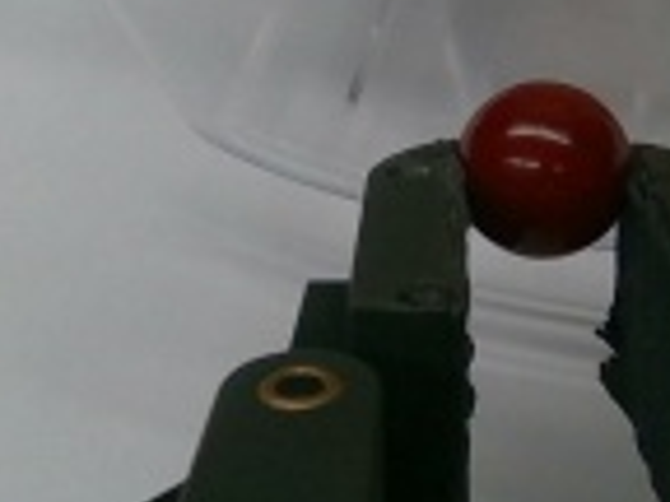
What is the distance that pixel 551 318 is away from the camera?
14.7cm

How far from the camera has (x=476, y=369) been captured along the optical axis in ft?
0.48

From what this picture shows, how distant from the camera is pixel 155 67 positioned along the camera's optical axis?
0.609 feet

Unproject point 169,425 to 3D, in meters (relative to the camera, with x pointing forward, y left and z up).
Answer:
(0.154, 0.023, -0.025)

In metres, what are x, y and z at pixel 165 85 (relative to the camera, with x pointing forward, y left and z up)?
(0.184, 0.030, 0.030)

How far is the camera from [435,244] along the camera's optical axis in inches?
3.29

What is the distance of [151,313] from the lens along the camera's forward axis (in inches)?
6.48

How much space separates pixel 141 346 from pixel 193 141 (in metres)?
0.04

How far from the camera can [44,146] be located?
7.44 inches

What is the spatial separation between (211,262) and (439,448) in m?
0.10

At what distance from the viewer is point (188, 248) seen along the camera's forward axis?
16.9 centimetres

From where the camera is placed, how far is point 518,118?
98 millimetres

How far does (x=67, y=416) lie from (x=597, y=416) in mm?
78

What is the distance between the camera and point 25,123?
7.61 inches

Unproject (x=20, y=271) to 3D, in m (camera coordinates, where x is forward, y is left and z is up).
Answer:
(0.176, 0.051, -0.003)

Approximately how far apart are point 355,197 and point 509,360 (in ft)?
0.13
